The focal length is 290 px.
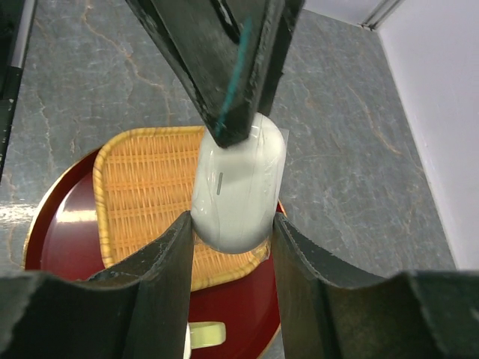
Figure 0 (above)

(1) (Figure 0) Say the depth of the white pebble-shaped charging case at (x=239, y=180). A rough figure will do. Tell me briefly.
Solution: Approximately 0.13 m.
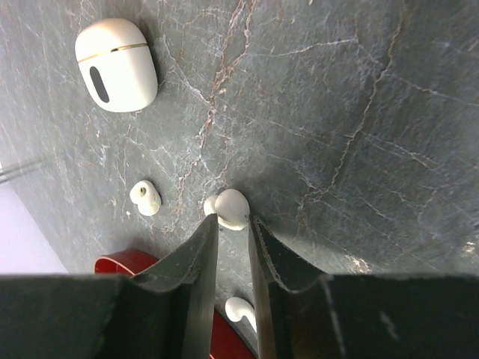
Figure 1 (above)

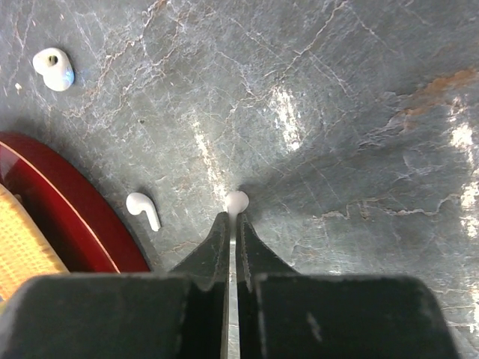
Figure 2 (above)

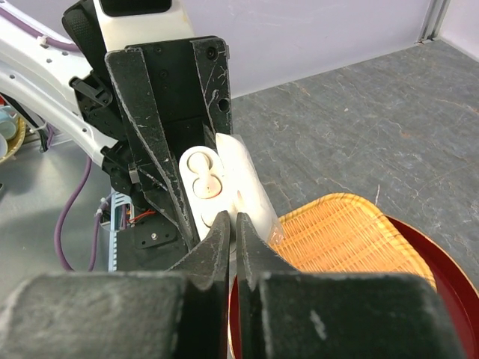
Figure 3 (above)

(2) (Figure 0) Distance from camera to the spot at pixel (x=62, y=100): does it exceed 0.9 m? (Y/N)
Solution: N
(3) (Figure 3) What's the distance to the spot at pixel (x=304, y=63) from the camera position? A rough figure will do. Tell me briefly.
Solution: Estimated at 0.76 m.
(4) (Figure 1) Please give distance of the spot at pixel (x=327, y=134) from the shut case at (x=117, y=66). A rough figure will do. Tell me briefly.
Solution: About 0.10 m apart.
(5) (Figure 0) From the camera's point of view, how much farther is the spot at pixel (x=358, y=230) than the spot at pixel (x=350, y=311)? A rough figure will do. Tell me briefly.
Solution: 0.43 m farther.
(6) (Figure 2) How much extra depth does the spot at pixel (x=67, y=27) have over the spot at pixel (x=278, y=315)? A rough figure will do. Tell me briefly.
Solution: It's 0.14 m deeper.
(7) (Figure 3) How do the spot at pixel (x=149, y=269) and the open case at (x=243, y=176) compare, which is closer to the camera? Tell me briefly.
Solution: the open case at (x=243, y=176)
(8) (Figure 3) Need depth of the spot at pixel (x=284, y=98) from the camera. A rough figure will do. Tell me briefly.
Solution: Its depth is about 0.67 m.
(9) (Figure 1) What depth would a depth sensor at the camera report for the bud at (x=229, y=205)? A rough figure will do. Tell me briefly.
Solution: That's 0.15 m.
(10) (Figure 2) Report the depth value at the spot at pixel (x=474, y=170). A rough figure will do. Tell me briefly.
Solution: The spot at pixel (x=474, y=170) sits about 0.10 m away.
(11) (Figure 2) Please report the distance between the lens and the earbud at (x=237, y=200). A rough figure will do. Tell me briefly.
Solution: 0.16 m, roughly.
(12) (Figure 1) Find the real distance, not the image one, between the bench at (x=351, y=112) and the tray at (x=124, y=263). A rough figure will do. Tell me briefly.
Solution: Best guess: 0.23 m.
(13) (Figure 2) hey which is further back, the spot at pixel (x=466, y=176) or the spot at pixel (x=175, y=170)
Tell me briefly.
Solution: The spot at pixel (x=175, y=170), it's more distant.
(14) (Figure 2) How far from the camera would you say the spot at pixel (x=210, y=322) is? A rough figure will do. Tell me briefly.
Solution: The spot at pixel (x=210, y=322) sits about 0.05 m away.
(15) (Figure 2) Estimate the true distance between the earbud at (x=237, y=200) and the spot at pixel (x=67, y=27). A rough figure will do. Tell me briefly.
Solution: Straight line: 0.14 m.
